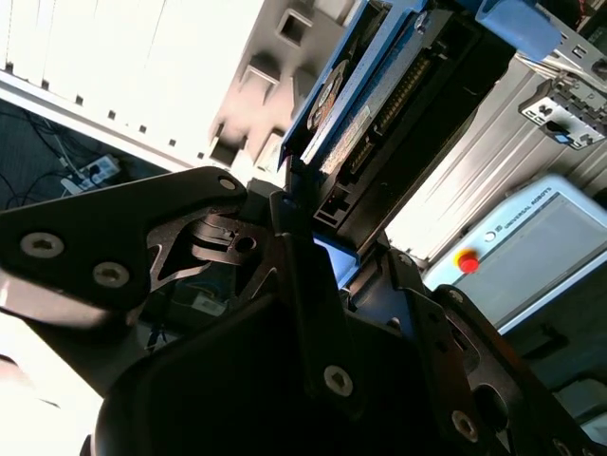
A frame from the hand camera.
The camera is separated from point 264,111 by 18.5 inches.
Comparing how far point 543,355 and the table at 114,57 are from the camera, the farther is point 543,355.
Looking at point 558,203 and point 290,50, the camera sits closer to point 290,50.
distance from point 404,124 to the table at 114,57 is roughly 17.2 inches
The distance from the camera to point 404,124 is 4.6 inches.
The estimated distance from point 244,98 to point 543,355 is 91.9 inches.
Depth comparison of point 603,128 and point 244,98: the farther is point 244,98.
